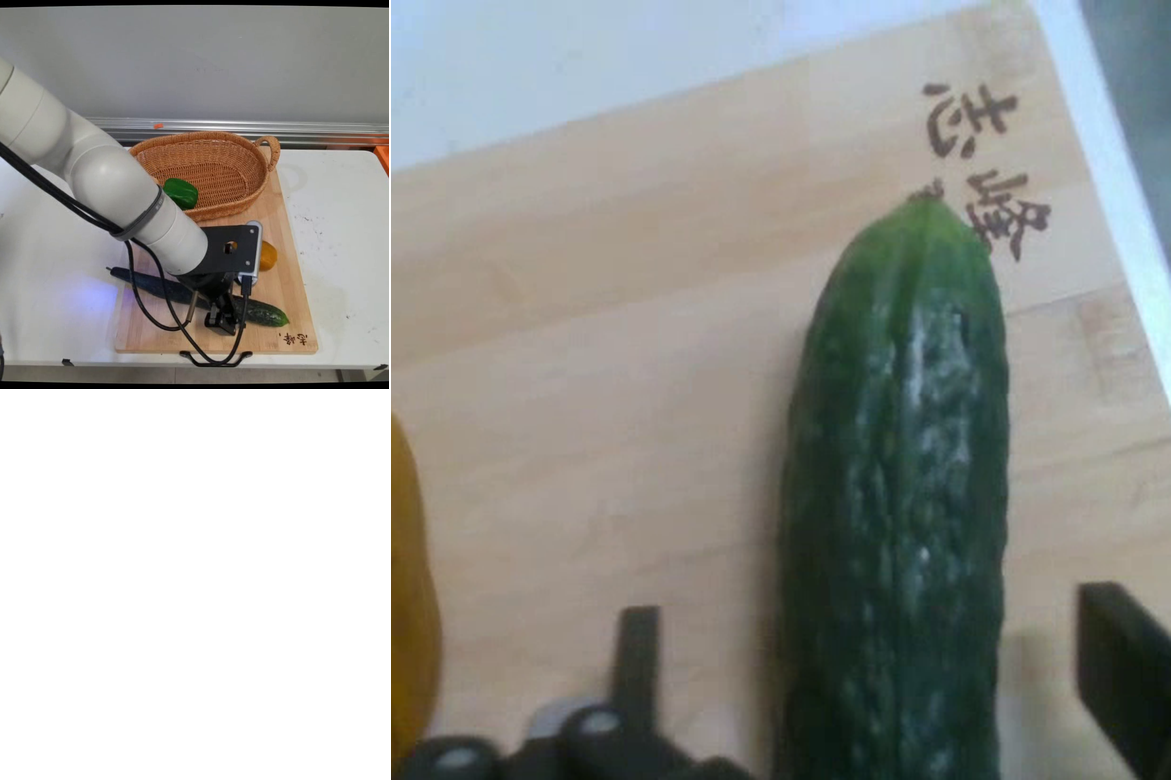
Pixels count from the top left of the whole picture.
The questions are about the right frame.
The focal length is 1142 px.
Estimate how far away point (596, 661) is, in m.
0.237
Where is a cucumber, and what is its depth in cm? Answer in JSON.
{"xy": [895, 552], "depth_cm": 18.7}
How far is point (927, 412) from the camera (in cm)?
19.0
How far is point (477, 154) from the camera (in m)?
0.268
